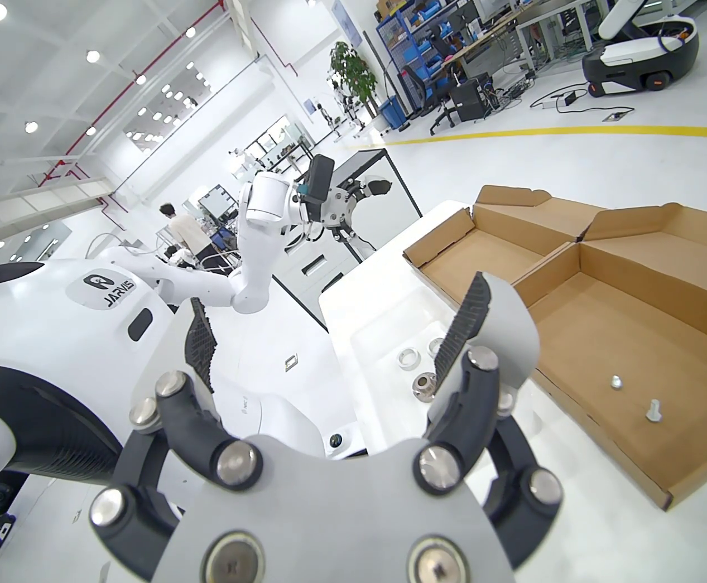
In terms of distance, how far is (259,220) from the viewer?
0.516m

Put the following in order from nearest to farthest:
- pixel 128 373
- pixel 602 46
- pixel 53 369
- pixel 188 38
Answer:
pixel 53 369
pixel 128 373
pixel 602 46
pixel 188 38

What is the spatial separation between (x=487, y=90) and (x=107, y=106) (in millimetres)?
6310

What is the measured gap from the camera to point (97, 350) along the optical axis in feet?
0.969

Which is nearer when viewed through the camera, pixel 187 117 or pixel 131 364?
pixel 131 364

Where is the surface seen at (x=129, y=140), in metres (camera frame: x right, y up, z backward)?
(-4.585, 3.060, -4.997)

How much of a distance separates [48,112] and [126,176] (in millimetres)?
1762

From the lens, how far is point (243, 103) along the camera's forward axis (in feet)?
16.758

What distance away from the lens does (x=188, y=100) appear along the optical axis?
5.014 m

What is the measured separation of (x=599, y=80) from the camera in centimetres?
194.9

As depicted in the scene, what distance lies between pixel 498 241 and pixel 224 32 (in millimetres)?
6829

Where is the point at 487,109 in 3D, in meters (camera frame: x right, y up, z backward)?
(1.620, 2.210, -3.153)

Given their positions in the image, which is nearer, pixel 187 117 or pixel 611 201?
pixel 611 201

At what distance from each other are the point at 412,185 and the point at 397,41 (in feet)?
8.200

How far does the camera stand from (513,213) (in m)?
0.634

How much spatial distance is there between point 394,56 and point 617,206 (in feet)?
13.271

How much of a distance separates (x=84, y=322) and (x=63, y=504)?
3.976 meters

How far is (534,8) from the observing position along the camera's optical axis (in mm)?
2623

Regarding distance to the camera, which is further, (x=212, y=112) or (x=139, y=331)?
(x=212, y=112)

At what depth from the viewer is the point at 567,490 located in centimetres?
31.0

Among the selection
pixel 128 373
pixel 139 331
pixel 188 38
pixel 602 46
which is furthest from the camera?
pixel 188 38

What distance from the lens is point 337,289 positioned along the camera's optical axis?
37.91 inches

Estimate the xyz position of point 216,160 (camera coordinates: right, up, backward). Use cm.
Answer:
(-292.6, 273.3, -539.9)
